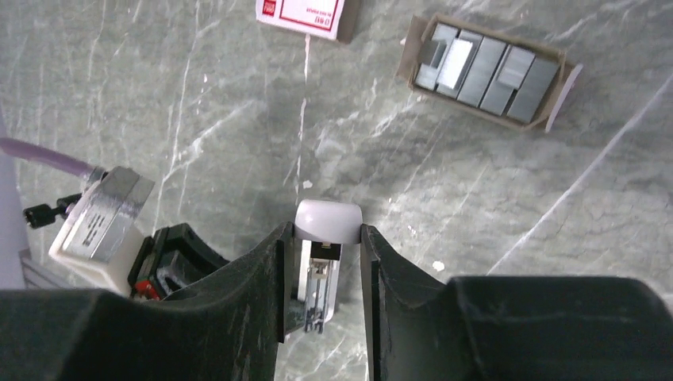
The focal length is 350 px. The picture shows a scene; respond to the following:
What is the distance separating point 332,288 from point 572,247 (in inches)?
6.17

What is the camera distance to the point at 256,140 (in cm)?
28.0

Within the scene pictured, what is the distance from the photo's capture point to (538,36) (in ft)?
0.582

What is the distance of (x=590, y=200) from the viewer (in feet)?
0.600

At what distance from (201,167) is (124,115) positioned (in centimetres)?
11.8

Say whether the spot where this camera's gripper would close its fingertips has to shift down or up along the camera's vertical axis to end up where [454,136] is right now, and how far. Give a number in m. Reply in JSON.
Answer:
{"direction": "up", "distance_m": 0.051}

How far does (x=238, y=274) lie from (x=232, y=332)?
0.75 inches

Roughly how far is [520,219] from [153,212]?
351 millimetres

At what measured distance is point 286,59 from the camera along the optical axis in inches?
9.83

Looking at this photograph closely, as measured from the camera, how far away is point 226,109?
0.943 feet

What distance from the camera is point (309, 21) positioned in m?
0.217

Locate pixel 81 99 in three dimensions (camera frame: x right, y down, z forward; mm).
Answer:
(-294, -100, 383)

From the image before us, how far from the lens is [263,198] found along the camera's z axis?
29.0 cm

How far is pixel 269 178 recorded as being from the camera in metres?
0.283

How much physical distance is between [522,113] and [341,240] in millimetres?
125

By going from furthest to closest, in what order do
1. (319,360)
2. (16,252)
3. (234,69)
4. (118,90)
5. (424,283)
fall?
1. (16,252)
2. (118,90)
3. (319,360)
4. (234,69)
5. (424,283)

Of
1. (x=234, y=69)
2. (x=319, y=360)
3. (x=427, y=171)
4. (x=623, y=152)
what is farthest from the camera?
(x=319, y=360)

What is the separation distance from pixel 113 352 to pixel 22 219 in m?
0.697

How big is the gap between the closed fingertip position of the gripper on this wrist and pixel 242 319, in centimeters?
6.9

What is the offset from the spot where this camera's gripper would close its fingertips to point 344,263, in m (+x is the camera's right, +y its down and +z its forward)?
(0.007, 0.039, 0.117)

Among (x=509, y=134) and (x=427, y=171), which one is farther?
(x=427, y=171)

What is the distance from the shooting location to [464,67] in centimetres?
18.9

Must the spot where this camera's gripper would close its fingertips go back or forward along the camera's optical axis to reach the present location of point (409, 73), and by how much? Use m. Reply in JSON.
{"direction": "forward", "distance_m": 0.056}

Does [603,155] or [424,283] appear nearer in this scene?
[424,283]

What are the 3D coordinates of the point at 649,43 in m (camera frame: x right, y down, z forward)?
(0.142, -0.068, 0.158)

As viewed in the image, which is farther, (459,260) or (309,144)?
(309,144)

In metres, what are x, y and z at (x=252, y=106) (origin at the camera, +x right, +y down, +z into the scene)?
(-0.072, -0.065, 0.274)
